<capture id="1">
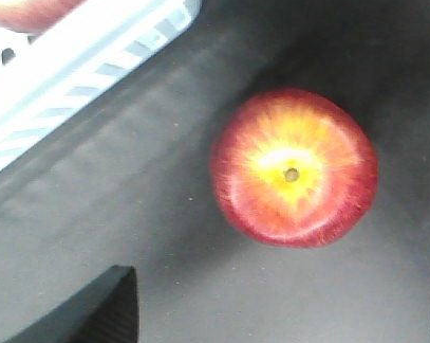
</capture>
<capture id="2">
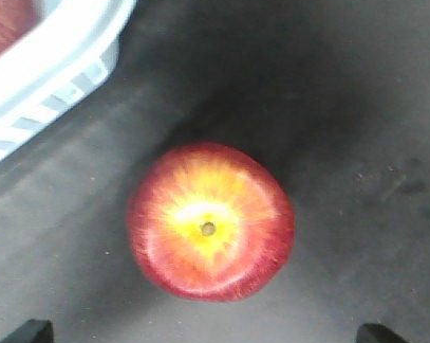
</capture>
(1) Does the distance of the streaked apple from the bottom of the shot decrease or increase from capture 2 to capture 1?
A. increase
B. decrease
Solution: A
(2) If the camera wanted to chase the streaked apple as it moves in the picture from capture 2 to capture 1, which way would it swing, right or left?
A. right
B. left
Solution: A
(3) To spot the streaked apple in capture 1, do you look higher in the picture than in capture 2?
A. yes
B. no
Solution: A
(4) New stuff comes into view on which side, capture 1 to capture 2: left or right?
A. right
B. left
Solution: A
